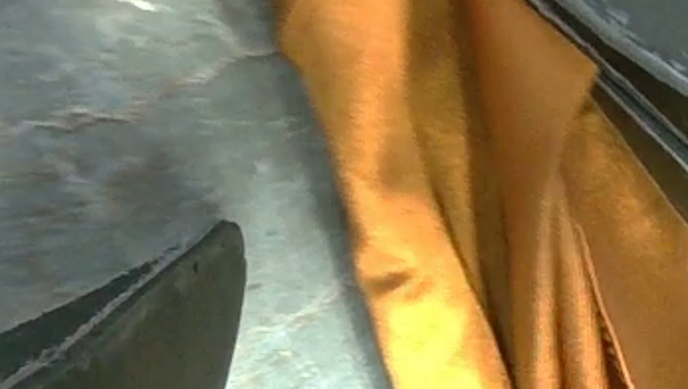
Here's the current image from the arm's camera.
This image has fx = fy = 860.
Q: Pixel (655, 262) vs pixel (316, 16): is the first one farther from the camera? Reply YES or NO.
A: YES
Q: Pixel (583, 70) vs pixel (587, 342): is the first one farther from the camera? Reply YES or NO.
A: NO
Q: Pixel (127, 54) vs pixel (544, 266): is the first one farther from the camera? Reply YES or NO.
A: NO
